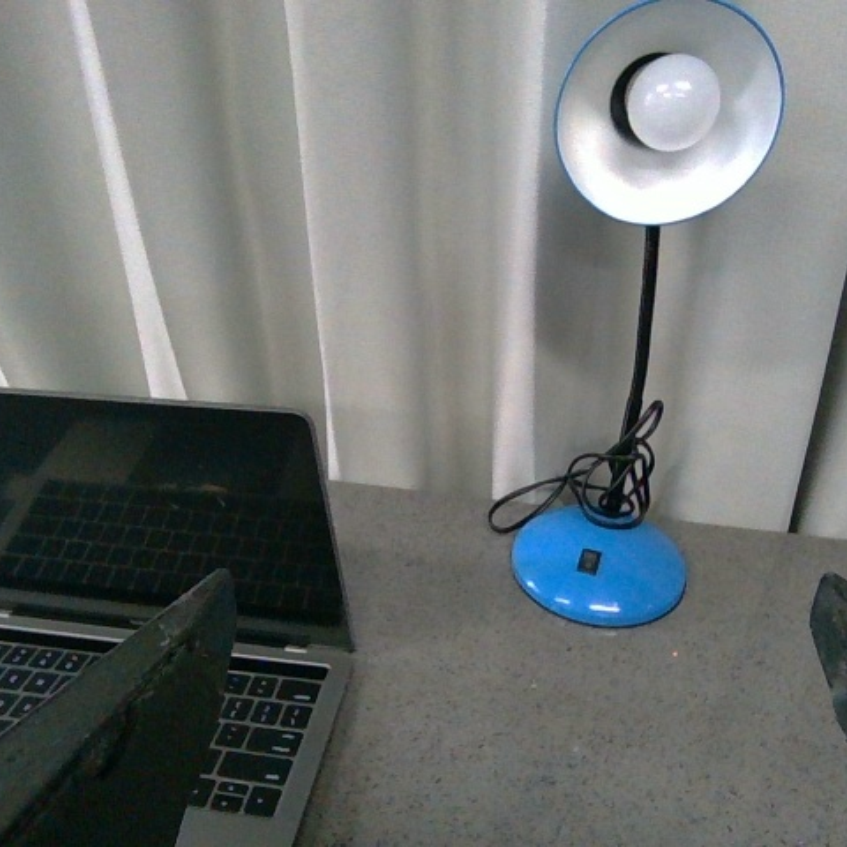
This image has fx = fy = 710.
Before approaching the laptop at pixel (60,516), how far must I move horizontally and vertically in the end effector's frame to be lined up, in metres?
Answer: To center the laptop at pixel (60,516) on the tool axis, the gripper moves 0.248 m left and 0.188 m down.
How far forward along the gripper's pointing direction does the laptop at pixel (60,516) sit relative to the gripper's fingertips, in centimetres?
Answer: Close to 26.6 cm.
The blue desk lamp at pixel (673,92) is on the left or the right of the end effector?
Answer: Pretty sure it's right.
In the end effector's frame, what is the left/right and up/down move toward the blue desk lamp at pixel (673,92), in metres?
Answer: Move the gripper 0.105 m right and 0.041 m up.
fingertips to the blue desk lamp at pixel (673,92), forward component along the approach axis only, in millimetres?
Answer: 327 mm.
